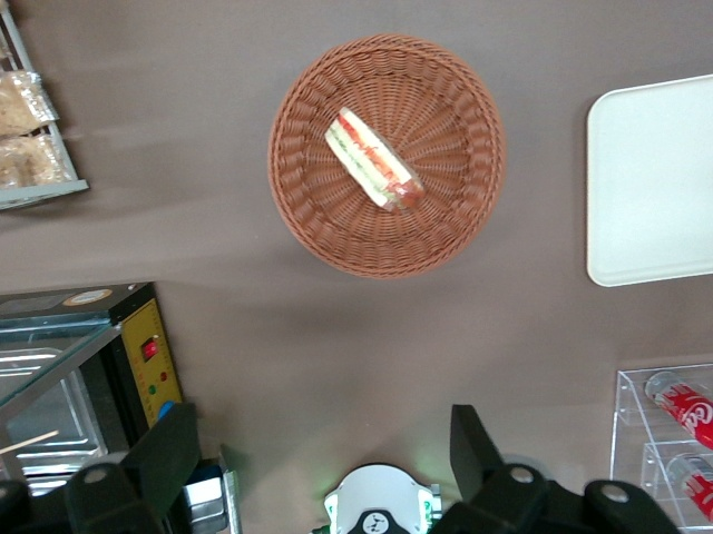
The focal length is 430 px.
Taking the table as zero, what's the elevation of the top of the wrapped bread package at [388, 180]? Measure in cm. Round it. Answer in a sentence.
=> It reaches 13 cm.
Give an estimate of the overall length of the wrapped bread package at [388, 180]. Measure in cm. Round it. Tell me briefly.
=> Around 15 cm, longest side.
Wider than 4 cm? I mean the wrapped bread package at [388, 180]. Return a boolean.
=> True
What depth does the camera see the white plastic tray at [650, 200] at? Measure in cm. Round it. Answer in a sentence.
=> Its depth is about 59 cm.
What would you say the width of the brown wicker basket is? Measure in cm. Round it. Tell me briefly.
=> Just about 29 cm.
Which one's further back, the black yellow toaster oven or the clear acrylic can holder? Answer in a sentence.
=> It would be the clear acrylic can holder.
